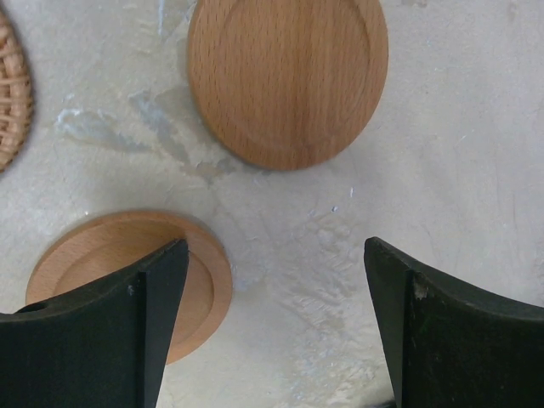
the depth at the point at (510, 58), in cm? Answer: approx. 18.6 centimetres
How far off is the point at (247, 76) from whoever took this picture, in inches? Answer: approx. 5.3 inches
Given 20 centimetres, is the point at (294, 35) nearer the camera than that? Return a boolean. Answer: true
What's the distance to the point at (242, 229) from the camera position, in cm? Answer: approx. 16.9 centimetres
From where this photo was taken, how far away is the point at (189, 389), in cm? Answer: approx. 20.1 centimetres
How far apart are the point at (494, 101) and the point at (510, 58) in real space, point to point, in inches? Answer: approx. 0.9 inches
